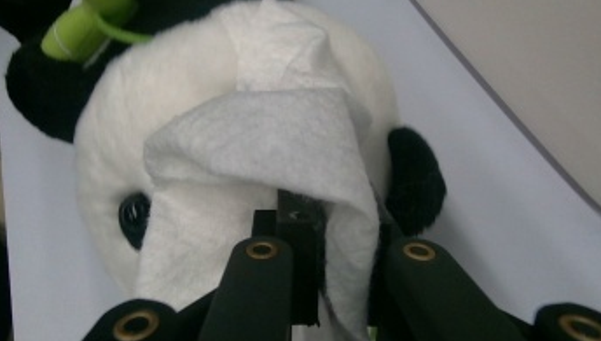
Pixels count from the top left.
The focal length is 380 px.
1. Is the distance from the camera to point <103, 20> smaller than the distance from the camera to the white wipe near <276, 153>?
No
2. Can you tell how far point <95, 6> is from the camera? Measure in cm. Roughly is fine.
14cm
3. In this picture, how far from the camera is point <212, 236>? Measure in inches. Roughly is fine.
4in
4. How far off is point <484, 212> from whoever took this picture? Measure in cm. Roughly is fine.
20cm
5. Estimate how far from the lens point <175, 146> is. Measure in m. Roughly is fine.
0.08m
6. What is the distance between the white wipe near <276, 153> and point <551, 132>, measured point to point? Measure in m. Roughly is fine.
0.19m
